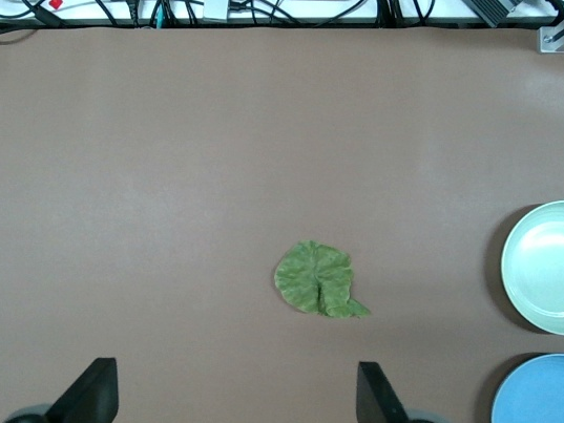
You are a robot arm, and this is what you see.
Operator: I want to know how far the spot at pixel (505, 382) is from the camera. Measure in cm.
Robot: 59.4 cm
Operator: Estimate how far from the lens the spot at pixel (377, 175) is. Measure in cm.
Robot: 63.7 cm
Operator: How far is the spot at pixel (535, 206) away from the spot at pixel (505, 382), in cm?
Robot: 26.9 cm
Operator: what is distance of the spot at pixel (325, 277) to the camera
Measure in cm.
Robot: 61.3 cm
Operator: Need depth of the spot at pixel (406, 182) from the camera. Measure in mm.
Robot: 637 mm
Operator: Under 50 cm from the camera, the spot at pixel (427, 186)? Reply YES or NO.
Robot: NO
